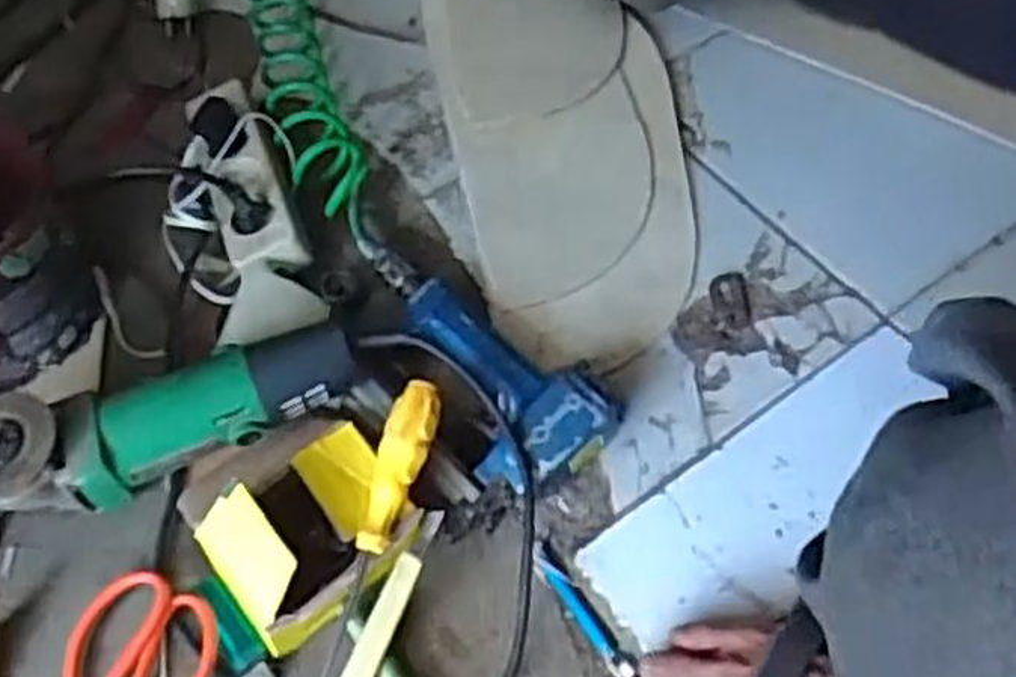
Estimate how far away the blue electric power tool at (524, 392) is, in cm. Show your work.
Edge pixels: (407, 300), (612, 436)
Actual size parallel to the image plane ≈ 17.4 cm
Apparent size = √((612 − 407)² + (436 − 300)²) = 246 px
Focal length ≈ 1010 px
Depth = focal length × actual size / apparent size = 1010 × 17.4 / 246 = 71.4 cm
